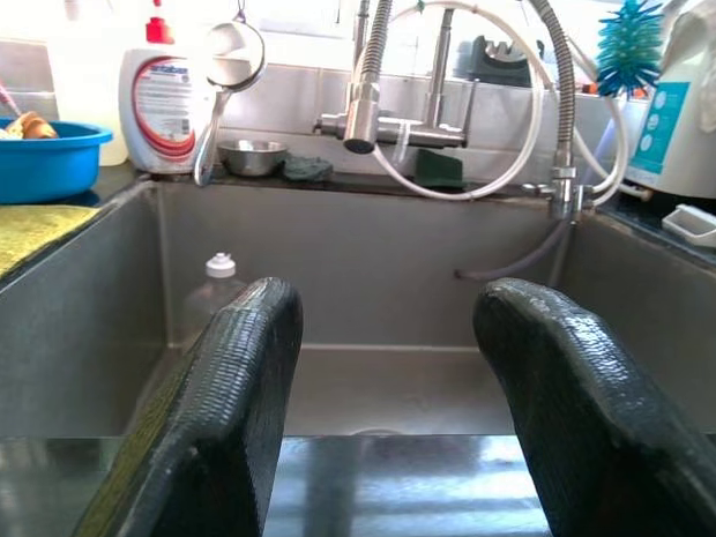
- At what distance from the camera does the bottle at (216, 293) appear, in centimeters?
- 47.4 centimeters
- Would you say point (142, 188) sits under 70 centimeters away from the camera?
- yep
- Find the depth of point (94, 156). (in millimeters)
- 408 millimeters
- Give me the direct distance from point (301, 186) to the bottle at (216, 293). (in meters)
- 0.161 meters
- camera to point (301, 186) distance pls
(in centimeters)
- 54.3 centimeters
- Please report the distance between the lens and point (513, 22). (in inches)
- 19.8 inches
